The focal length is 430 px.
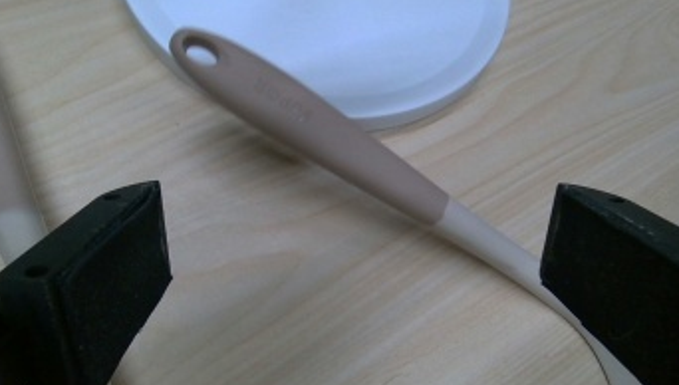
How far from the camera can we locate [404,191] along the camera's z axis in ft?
0.56

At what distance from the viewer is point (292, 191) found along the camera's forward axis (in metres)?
0.19

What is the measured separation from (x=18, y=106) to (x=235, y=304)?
0.408 ft

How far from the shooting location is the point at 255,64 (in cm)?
15.6

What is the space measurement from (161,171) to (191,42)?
5.6cm

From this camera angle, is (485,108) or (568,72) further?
(568,72)

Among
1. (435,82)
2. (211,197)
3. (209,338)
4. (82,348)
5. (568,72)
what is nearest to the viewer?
(82,348)

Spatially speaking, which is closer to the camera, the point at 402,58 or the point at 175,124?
the point at 175,124

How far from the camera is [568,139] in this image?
0.746ft

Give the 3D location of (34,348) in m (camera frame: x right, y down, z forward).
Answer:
(-0.046, 0.024, 0.063)

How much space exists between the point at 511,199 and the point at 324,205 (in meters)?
0.09

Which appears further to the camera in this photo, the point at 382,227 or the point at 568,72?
the point at 568,72

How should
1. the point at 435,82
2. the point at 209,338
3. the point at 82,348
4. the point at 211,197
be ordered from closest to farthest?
the point at 82,348, the point at 209,338, the point at 211,197, the point at 435,82

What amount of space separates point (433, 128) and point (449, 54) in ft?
0.13

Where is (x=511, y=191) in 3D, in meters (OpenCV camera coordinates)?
(0.082, 0.000, 0.208)

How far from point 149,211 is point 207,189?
0.307ft

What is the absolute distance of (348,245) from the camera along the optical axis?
0.18 meters

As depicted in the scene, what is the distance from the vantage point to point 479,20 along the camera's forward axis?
23.4 centimetres

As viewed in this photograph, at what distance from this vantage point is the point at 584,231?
0.09 meters

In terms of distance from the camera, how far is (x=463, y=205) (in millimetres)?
200

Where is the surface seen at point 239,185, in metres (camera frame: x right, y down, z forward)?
(-0.043, -0.003, 0.182)

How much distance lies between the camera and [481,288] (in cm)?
18.6

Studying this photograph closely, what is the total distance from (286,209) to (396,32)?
108 millimetres
